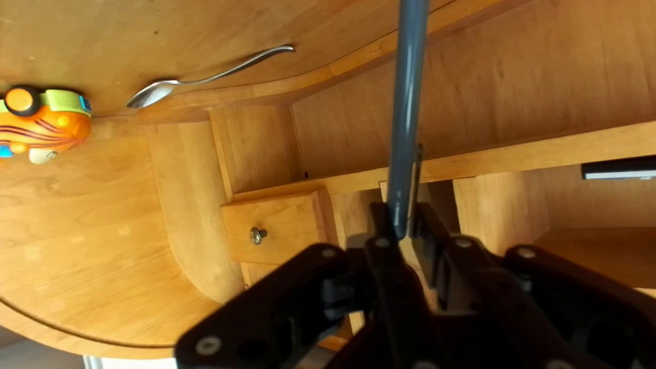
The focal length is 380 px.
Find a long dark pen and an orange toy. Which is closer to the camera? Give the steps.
Long dark pen: at (407, 113), depth ≈ 14.2 cm
Orange toy: at (46, 125), depth ≈ 37.8 cm
Compare the depths: 14.2 < 37.8
Closer: long dark pen
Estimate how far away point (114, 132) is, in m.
0.556
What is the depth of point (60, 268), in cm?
50.1
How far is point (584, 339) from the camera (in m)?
0.103
